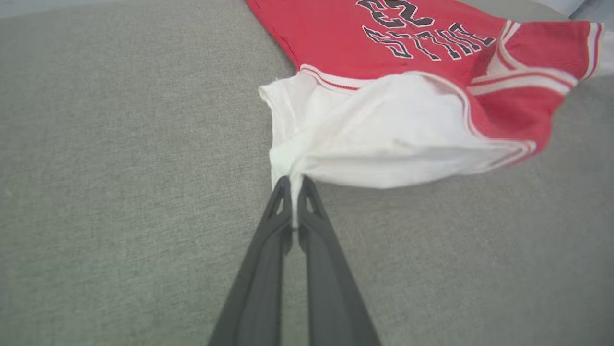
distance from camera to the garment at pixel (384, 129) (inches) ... 5.5
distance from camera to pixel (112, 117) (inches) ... 6.9
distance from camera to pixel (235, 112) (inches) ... 7.4
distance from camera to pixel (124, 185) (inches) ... 6.0
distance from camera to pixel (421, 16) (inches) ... 12.0
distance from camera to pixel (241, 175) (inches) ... 6.5
